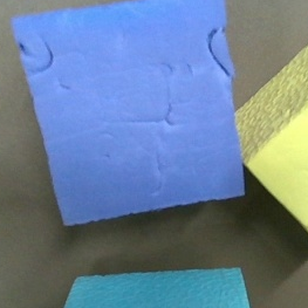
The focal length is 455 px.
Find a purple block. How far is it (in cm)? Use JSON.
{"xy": [129, 100], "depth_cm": 13.0}
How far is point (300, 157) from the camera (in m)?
0.143
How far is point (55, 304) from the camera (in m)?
0.216
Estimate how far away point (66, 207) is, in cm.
14.1
